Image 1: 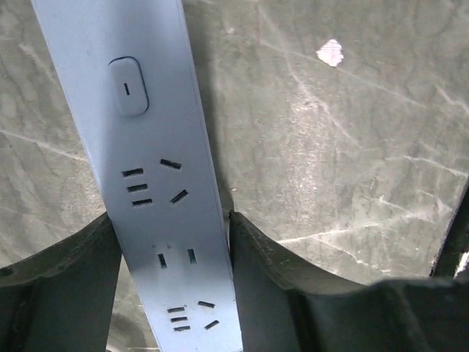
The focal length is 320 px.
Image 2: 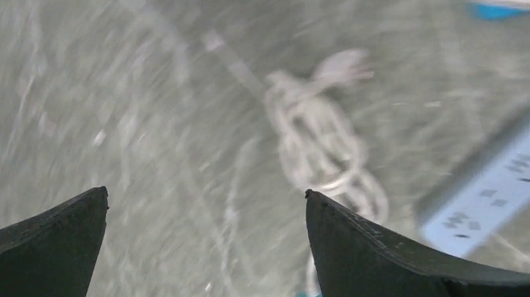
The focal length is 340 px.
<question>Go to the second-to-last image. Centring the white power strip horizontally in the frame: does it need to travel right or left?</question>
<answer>right</answer>
